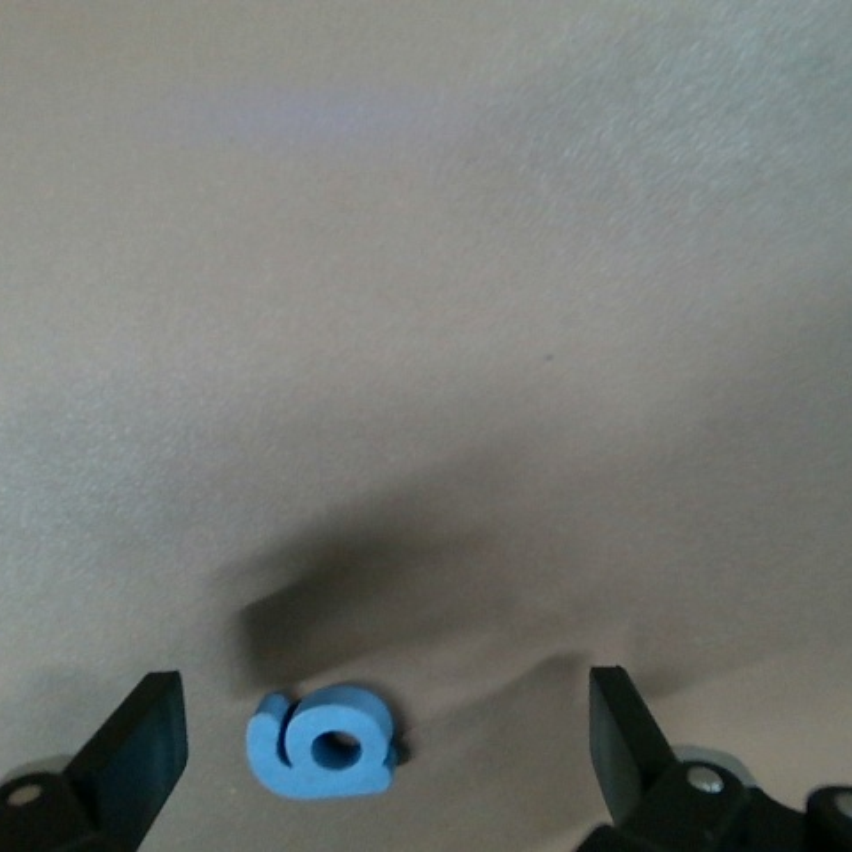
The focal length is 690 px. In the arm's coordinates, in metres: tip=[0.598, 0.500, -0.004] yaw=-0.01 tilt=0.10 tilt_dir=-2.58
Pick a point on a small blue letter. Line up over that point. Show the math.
Small blue letter: at (325, 748)
Where the gripper would land: (388, 678)
Gap right in the picture ≈ -0.015 m
Gap up in the picture ≈ -0.016 m
Picture right, in the arm's axes = (cos(yaw), sin(yaw)) = (cos(-0.01), sin(-0.01)) = (1.000, -0.010)
Picture up, in the arm's axes = (-sin(yaw), cos(yaw)) = (0.010, 1.000)
Move = gap right × picture right + gap up × picture up = -0.015 × (1.000, -0.010) + (-0.016) × (0.010, 1.000) = (-0.015, -0.016) m
New position = tip + move = (0.598, 0.500) + (-0.015, -0.016) = (0.583, 0.484) m
Distance to move = √((-0.015)² + (-0.016)²) = 0.022 m
Lined up before the move (within 0.02 m)? 0.022 ≥ 0.02, so no
